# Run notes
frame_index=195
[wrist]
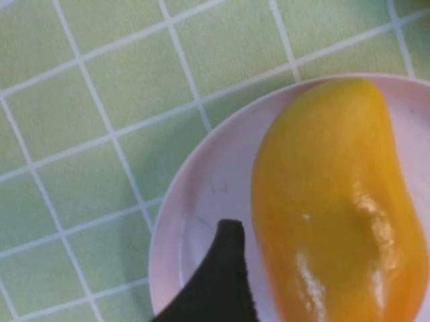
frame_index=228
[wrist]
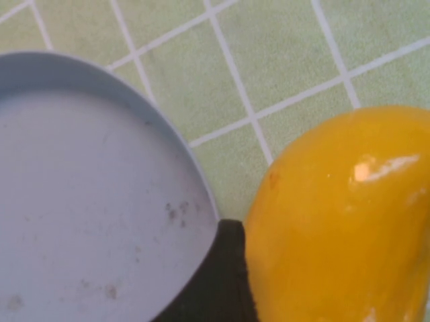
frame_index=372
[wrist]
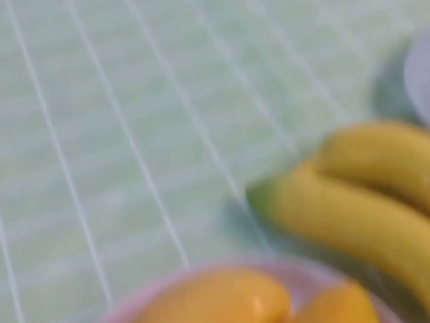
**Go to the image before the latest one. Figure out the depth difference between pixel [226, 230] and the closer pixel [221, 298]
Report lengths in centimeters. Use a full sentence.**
Relative to pixel [221, 298], pixel [226, 230] is further back by 3.3cm.

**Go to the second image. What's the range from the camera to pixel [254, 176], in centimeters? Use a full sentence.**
The camera is separated from pixel [254, 176] by 19.2cm.

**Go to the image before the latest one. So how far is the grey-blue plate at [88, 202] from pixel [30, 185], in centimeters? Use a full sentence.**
The Euclidean distance from the grey-blue plate at [88, 202] to pixel [30, 185] measures 3.7cm.

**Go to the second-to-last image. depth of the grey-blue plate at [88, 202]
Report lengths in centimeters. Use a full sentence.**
From where the picture was taken, the grey-blue plate at [88, 202] is about 21.6cm away.

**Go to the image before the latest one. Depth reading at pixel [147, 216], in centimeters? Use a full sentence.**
Pixel [147, 216] sits 20.4cm from the camera.

